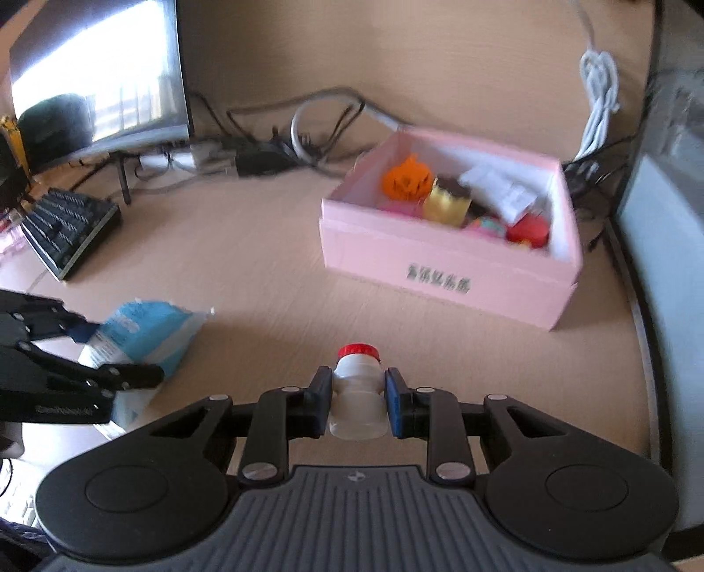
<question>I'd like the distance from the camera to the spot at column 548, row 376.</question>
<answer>8.0 inches</answer>
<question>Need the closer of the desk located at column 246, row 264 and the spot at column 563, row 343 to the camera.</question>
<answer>the spot at column 563, row 343</answer>
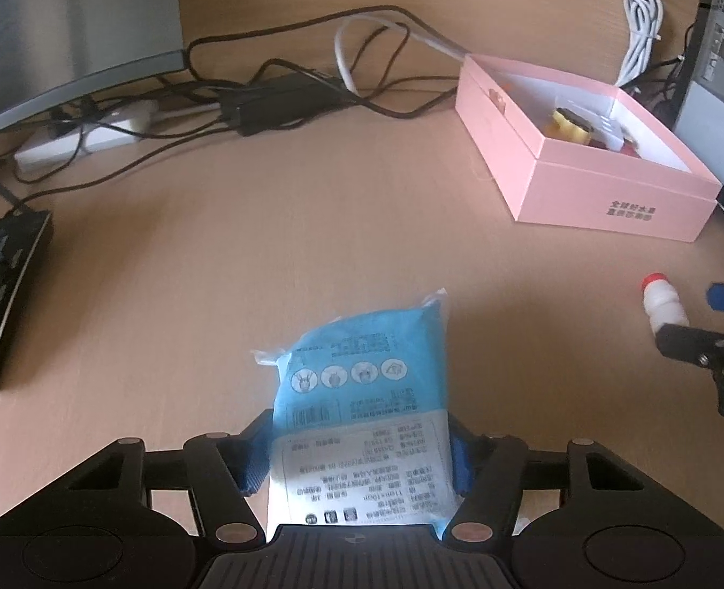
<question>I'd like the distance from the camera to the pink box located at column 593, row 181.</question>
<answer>9.3 inches</answer>
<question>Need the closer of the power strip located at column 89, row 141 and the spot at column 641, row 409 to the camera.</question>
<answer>the spot at column 641, row 409</answer>
